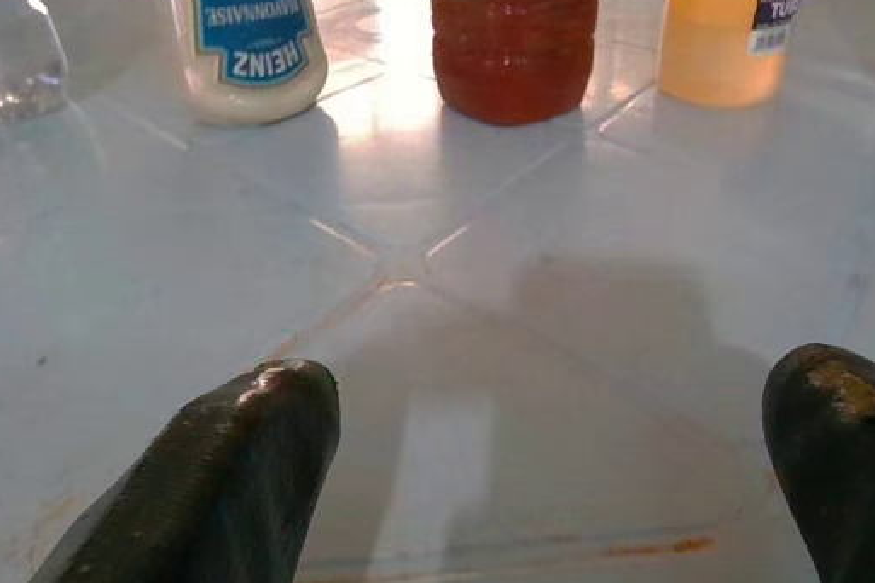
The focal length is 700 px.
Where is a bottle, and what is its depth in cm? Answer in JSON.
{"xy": [512, 7], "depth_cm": 23.1}
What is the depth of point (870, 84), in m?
0.289
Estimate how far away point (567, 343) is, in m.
0.164
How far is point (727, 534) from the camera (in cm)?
12.1
